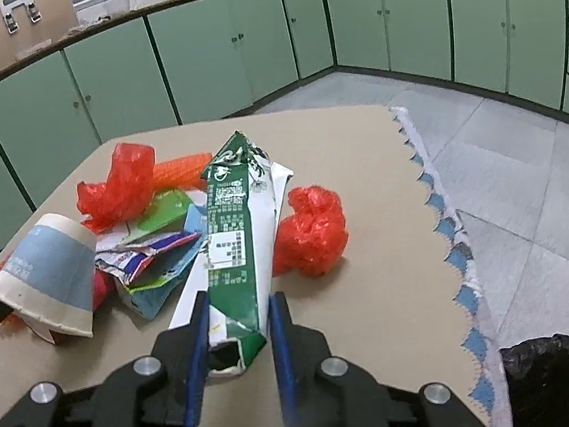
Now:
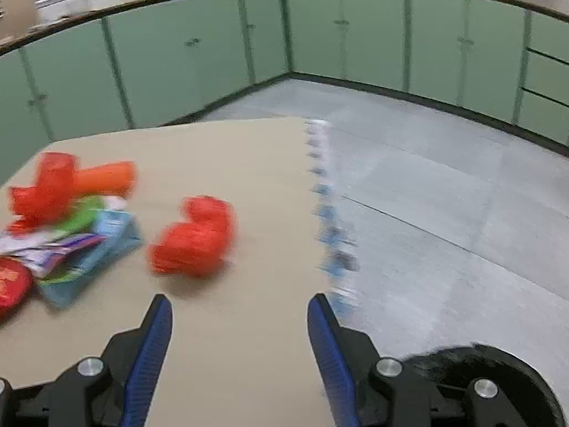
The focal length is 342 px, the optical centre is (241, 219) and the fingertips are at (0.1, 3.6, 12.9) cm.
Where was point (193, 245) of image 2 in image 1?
[312, 240]
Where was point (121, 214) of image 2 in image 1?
[207, 210]
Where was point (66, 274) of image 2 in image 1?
[156, 279]
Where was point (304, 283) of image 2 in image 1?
[431, 277]
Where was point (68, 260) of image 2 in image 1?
[155, 263]
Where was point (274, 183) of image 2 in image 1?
[375, 173]
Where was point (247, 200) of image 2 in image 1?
[349, 191]
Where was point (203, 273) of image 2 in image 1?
[320, 270]
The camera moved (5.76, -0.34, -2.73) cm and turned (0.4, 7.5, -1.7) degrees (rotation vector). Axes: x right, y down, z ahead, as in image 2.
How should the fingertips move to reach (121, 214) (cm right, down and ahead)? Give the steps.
Match in image 1: (207, 210)
Lens distortion: too large to triangulate
Depth by eye: about 32.9 cm
Right of the camera: about -12.0 cm
Down from the camera: about -0.5 cm
From the fingertips = (right, down, depth) - fingertips = (-12.0, -0.5, 32.9) - (0.1, 3.6, 12.9) = (-12.1, -4.1, 20.0) cm
Between the fingers? no
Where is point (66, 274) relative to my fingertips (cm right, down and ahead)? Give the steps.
Match in image 1: (156, 279)
Lens distortion: too large to triangulate
Depth by eye: about 27.8 cm
Right of the camera: about -15.8 cm
Down from the camera: about 5.0 cm
From the fingertips = (right, down, depth) - fingertips = (-15.8, 5.0, 27.8) - (0.1, 3.6, 12.9) = (-15.9, 1.4, 14.9) cm
Between the fingers? no
